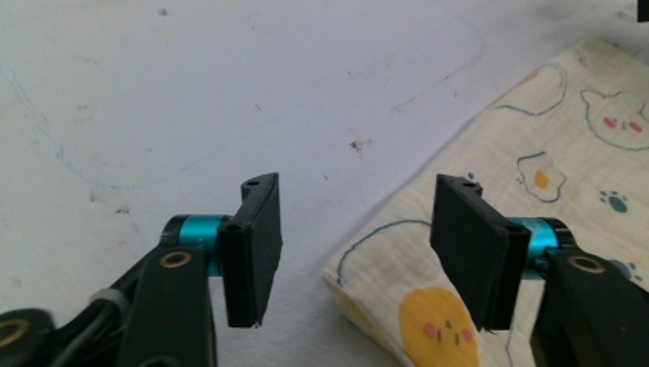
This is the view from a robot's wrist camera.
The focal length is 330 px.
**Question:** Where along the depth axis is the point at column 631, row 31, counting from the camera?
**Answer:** 30.3 cm

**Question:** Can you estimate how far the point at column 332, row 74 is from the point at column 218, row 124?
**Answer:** 8.0 cm

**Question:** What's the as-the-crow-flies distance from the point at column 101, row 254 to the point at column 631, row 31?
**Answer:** 44.1 cm

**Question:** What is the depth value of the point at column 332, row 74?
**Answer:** 20.9 cm

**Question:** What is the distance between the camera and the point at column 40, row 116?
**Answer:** 15.9 cm

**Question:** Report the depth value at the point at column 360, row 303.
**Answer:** 12.3 cm

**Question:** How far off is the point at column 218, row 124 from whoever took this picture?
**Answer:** 17.3 cm

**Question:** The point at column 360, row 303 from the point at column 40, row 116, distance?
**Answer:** 17.3 cm

